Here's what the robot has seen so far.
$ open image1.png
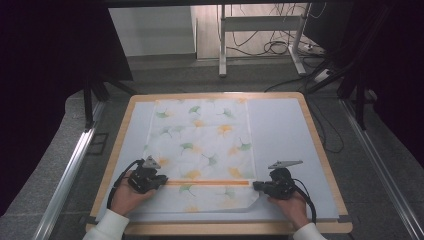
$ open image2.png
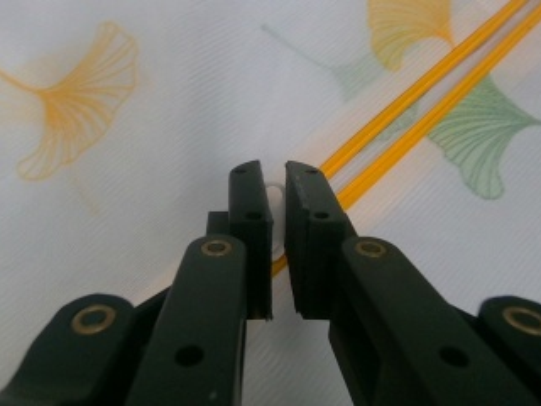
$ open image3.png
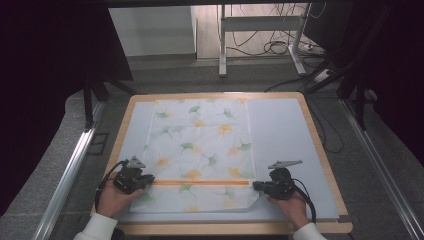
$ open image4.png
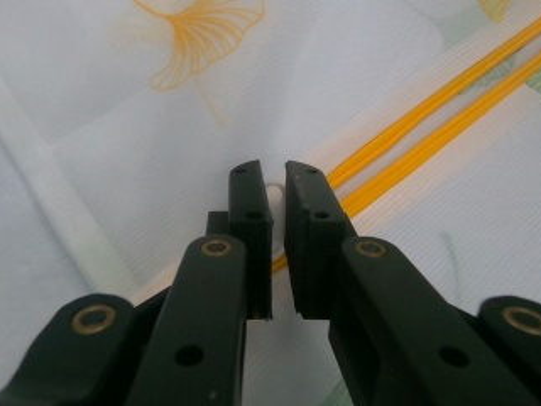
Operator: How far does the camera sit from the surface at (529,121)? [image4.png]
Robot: 13.4 cm
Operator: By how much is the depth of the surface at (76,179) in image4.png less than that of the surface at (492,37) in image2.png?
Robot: 2.8 cm
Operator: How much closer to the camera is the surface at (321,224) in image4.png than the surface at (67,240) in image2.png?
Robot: 3.8 cm
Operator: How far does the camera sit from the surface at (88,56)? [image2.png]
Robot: 12.2 cm
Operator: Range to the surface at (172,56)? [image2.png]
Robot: 12.6 cm
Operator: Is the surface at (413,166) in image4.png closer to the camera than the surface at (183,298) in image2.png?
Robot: no
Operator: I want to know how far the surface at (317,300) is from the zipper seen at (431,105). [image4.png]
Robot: 9.2 cm
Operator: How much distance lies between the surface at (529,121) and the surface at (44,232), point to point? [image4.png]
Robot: 16.7 cm
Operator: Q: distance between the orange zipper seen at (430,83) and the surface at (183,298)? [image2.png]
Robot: 12.0 cm
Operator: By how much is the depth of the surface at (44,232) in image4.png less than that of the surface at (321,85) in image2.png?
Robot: 2.1 cm
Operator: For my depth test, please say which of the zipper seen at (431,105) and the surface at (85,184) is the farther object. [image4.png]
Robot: the zipper seen at (431,105)
